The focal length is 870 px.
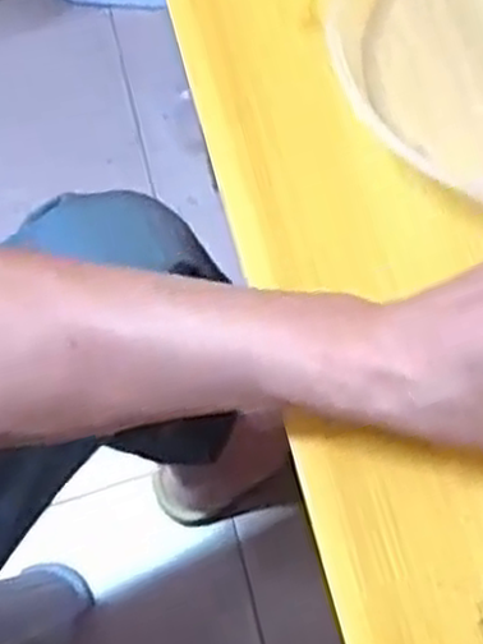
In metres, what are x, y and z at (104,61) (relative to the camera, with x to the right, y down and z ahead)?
(-0.188, -0.356, 1.180)

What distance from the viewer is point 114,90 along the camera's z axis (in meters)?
1.20

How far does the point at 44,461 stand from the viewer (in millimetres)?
488

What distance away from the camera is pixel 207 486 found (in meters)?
0.83

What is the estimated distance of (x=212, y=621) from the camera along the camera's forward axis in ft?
3.03

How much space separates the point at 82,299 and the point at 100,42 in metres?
0.88

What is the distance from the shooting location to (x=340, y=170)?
0.51 m

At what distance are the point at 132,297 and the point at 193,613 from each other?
61.6 cm

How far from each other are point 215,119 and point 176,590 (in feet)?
1.82

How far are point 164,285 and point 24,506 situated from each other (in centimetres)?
17.2

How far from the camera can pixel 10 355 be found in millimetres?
373

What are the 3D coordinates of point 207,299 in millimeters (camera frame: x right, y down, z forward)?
(-14, -11, 378)

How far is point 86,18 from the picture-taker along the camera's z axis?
1.15 m

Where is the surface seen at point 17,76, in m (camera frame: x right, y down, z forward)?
(-0.309, -0.342, 1.210)

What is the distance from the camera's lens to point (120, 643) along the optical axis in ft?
2.98

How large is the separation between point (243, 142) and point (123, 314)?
0.606 ft

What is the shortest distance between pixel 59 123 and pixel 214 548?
0.64 meters

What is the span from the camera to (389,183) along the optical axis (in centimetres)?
50.9
